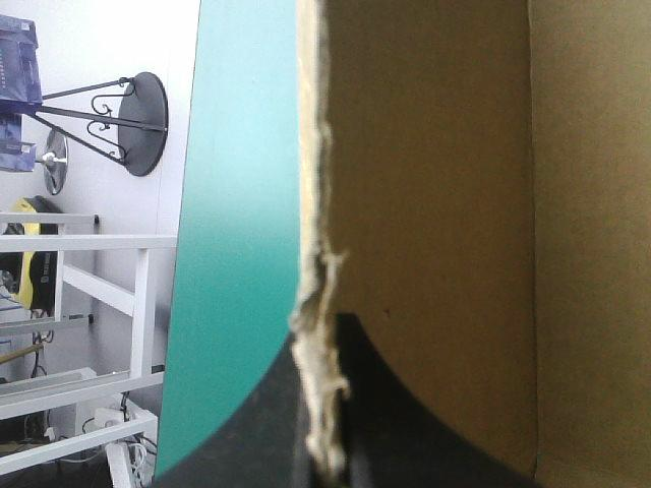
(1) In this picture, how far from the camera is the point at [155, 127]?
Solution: 2398 millimeters
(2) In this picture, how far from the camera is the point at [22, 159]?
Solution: 2098 millimeters
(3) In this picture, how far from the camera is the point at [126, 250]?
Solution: 2587 millimeters
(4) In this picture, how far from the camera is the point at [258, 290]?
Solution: 479 millimeters
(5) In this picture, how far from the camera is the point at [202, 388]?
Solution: 545 millimeters
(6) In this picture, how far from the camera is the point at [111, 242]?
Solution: 2012 millimeters
